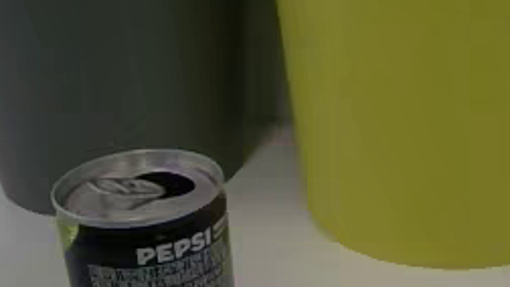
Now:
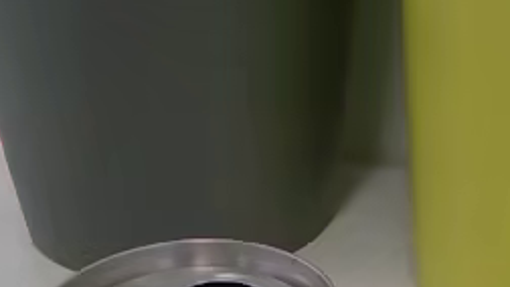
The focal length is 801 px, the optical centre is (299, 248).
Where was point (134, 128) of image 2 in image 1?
[85, 98]
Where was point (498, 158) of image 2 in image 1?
[344, 101]
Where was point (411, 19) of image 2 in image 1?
[281, 7]
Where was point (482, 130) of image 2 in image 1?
[332, 82]
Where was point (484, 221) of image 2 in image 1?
[341, 147]
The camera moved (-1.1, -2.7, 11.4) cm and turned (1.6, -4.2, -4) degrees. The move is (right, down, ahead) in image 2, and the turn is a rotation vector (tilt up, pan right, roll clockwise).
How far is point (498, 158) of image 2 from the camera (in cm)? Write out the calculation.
Match in image 1: (344, 101)
Lens distortion: small
Without the rotation = (344, 101) rotated by (-1.6, 4.2, 4) degrees = (412, 129)
Disparity in x = 412 - 498 = -86 px
Pixels from centre = 412 - 299 = 113 px
Depth = (focal length * move right - pixels from centre * move ahead) / disparity = (801 * (-1.1) - 113 * 11.4) / (-86) = (-881.1 - 1288.2) / (-86) = -2169.3 / (-86) = 25.2 cm
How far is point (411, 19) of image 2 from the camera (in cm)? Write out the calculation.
Match in image 1: (281, 7)
Lens distortion: small
Without the rotation = (281, 7) rotated by (-1.6, 4.2, 4) degrees = (356, 32)
Disparity in x = 356 - 411 = -55 px
Pixels from centre = 356 - 299 = 57 px
Depth = (focal length * move right - pixels from centre * move ahead) / disparity = (801 * (-1.1) - 57 * 11.4) / (-55) = (-881.1 - 649.8) / (-55) = -1530.9 / (-55) = 27.8 cm
